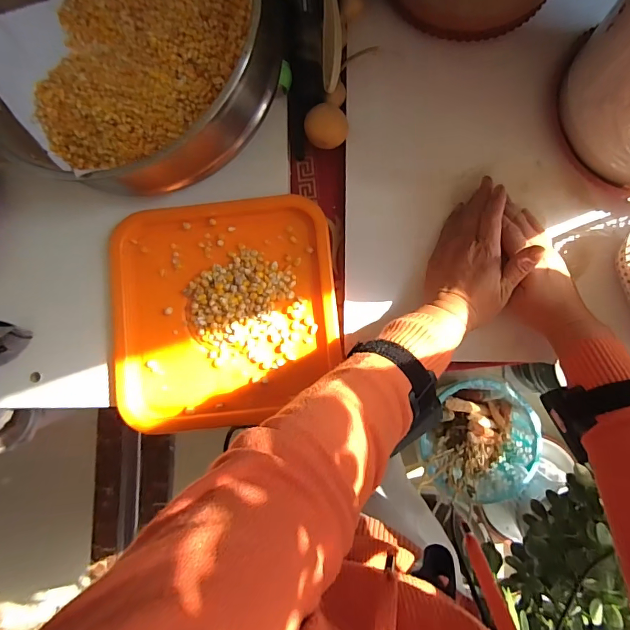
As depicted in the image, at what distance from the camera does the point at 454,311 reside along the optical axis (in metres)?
0.383

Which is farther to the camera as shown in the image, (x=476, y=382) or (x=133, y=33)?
(x=476, y=382)

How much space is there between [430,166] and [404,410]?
0.910ft

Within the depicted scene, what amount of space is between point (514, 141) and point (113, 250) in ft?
1.503

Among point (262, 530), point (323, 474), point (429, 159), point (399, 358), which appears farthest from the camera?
point (429, 159)

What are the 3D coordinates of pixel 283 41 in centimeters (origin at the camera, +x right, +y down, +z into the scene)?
(-3.2, -29.0, 41.9)

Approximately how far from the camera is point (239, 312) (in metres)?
0.458

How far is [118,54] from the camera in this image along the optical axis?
458 millimetres

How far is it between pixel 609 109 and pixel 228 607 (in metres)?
0.459

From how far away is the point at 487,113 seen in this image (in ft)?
1.399

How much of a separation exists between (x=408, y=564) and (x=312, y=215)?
340 millimetres

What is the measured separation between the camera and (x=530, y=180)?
431mm

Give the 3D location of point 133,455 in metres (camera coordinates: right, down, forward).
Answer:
(-0.535, 0.412, 1.367)

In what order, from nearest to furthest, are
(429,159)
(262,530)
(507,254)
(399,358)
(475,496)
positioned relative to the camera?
(262,530), (399,358), (507,254), (429,159), (475,496)

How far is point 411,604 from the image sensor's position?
277 mm

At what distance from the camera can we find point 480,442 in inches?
40.05

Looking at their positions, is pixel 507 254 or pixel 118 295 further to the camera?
pixel 118 295

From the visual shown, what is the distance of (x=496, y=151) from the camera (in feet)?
1.414

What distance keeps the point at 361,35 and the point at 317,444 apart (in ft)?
1.472

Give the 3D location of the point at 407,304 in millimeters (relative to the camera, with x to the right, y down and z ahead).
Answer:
(104, -14, 450)

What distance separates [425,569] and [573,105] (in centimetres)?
46.5

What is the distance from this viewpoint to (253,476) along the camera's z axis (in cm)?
24.0

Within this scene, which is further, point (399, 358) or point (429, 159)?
point (429, 159)
